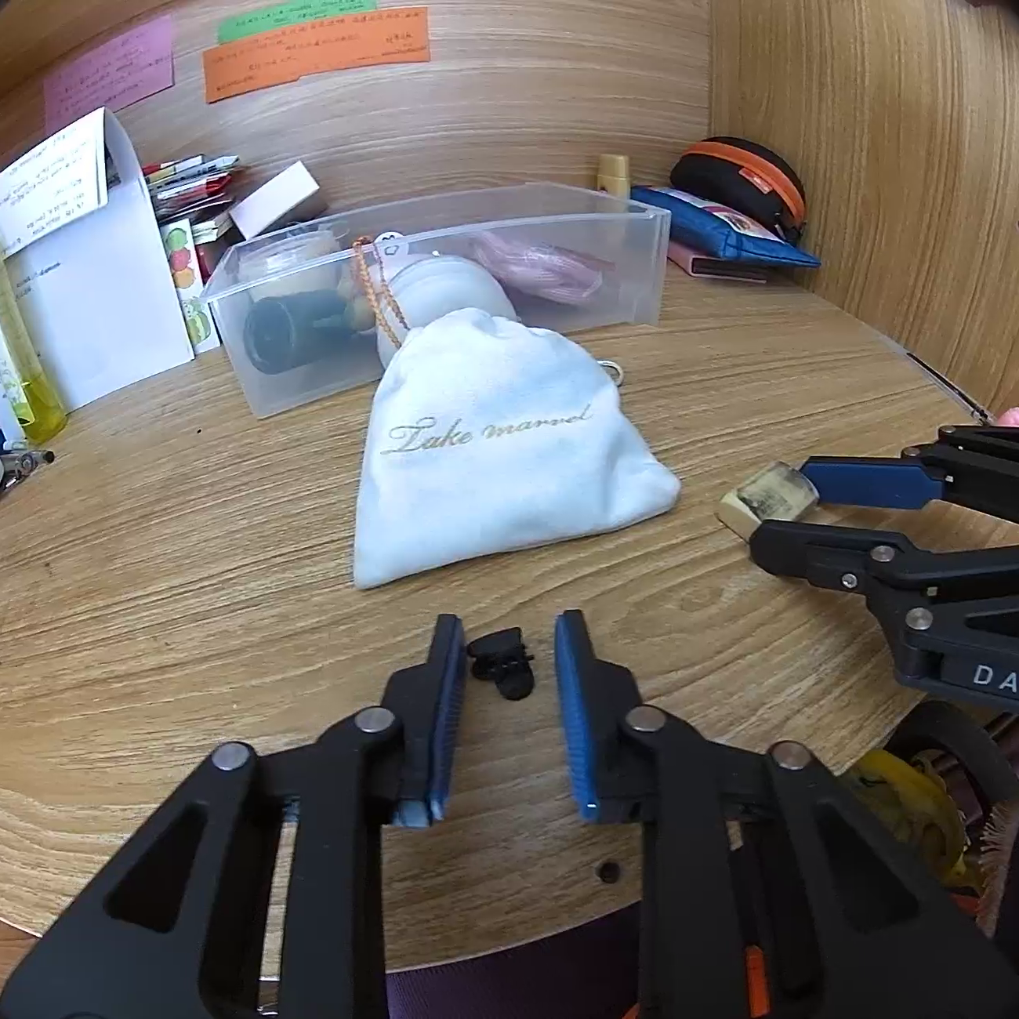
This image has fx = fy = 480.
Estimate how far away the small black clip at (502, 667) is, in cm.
12.8
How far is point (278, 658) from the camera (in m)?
0.13
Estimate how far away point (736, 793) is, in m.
0.06
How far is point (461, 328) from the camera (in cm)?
15.6
